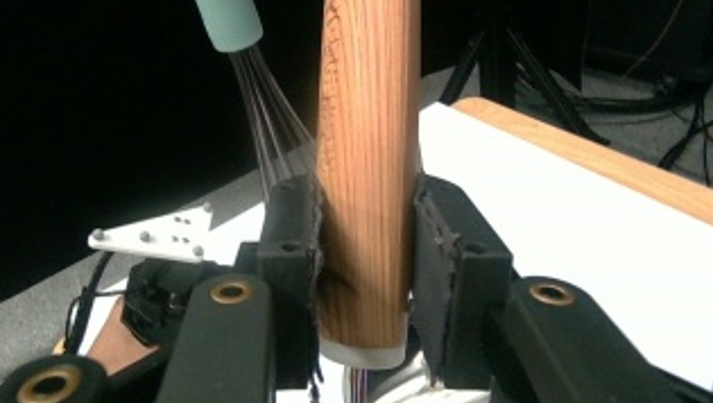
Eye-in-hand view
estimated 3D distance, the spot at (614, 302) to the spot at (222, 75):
114.8 cm
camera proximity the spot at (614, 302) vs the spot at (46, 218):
The spot at (614, 302)
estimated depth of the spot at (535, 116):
169.9 cm
